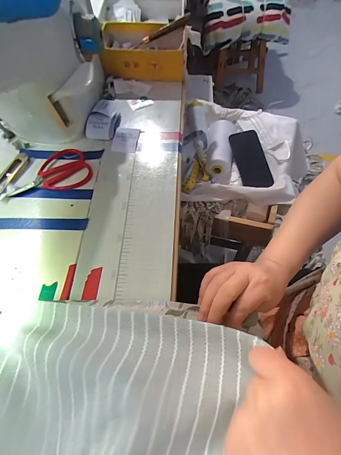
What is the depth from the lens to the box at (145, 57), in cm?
45.0
